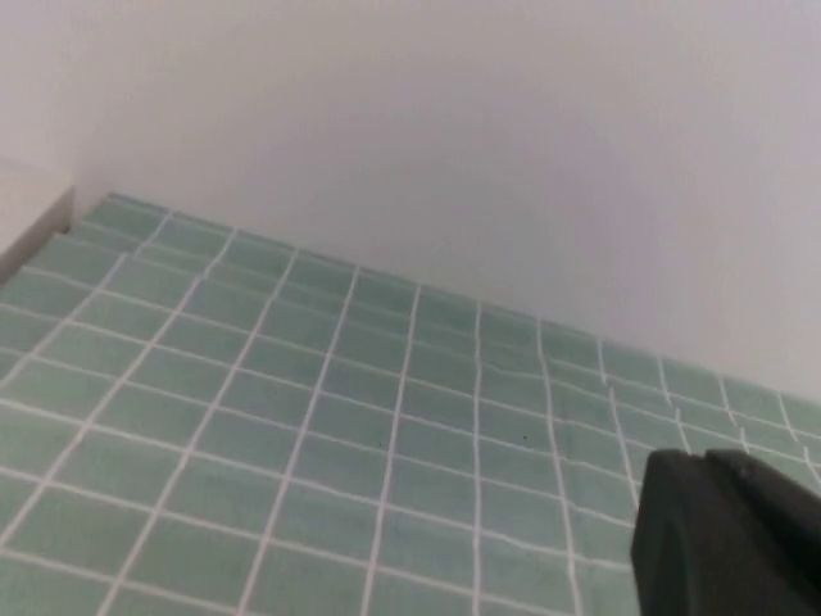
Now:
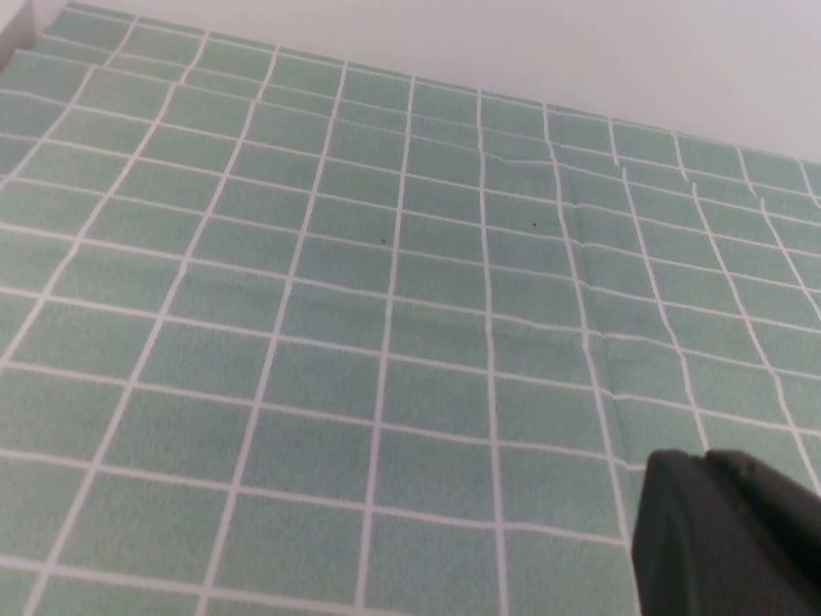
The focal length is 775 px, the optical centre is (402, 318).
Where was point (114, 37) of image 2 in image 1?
[147, 228]
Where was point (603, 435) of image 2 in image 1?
out of view
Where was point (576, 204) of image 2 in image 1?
[565, 420]
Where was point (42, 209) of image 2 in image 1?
[57, 391]
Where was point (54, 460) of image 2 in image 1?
out of view
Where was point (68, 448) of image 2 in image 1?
out of view
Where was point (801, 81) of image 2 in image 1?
[778, 320]
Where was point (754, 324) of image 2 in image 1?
hidden
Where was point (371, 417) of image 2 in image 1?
out of view
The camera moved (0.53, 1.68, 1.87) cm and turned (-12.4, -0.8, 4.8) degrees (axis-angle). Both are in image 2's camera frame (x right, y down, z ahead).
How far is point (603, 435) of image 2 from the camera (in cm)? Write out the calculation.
Match in image 1: out of view, so can't triangulate
Estimated depth ≈ 30.0 cm
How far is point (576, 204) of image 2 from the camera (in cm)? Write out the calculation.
Match in image 1: (565, 420)
Lens distortion: small
With the camera's turn undone = (565, 420) rotated by (12.4, 0.8, -4.8) degrees = (577, 237)
Shift in y = 237 − 204 = 33 px
Pixels from centre = 237 − 318 = -81 px
Depth = (focal length × move down − pixels from centre × move ahead) / shift = (775 × 1.68 − (-81) × 1.87) / 33 = (1302 − (-151.47)) / 33 = 1453.47 / 33 = 44.0 cm
